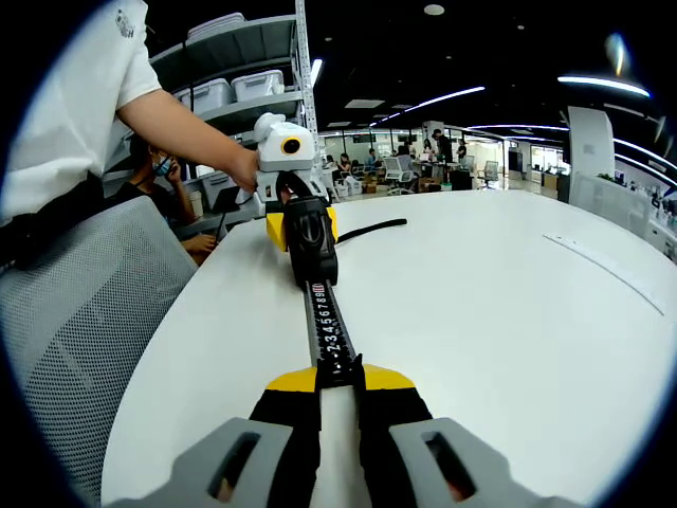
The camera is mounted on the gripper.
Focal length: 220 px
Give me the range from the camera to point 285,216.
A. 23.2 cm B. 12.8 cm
A
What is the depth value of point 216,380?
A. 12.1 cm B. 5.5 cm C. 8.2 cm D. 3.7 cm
A
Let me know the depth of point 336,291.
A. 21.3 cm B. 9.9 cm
A
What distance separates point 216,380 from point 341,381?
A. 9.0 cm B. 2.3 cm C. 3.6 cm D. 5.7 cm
A
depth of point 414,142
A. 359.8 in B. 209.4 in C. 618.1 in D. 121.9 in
B
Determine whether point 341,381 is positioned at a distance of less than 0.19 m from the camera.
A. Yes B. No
A
